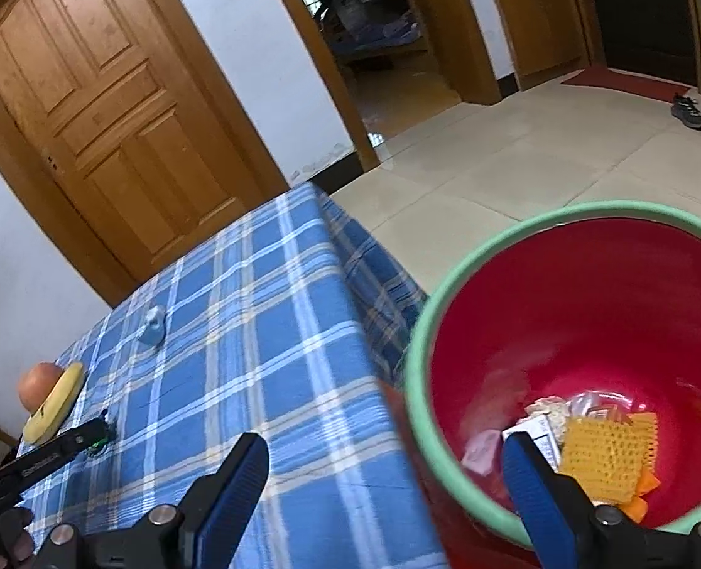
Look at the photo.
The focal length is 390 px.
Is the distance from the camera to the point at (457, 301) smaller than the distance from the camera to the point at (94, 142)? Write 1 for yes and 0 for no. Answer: 1
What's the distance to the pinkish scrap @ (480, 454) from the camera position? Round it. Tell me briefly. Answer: The depth is 33 cm.
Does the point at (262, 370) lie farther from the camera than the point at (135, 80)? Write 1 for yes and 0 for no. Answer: 0
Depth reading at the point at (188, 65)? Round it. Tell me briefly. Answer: I'd estimate 143 cm.
